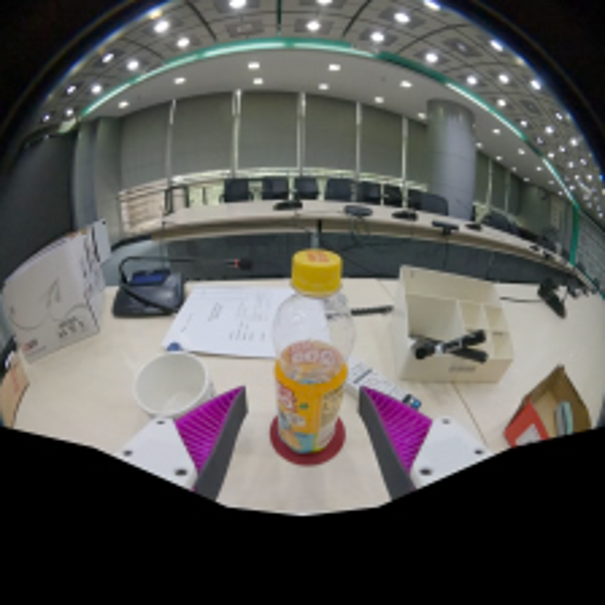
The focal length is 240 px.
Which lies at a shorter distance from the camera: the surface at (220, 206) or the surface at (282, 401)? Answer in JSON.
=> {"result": "surface at (282, 401)"}
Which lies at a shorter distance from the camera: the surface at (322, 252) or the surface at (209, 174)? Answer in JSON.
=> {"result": "surface at (322, 252)"}
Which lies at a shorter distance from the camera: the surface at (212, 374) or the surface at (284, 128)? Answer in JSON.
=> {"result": "surface at (212, 374)"}
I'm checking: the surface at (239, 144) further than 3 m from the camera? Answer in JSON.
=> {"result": true}
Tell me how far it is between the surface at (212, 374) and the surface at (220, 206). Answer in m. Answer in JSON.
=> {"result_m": 2.07}
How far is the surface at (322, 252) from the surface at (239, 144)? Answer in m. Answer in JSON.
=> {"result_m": 5.12}
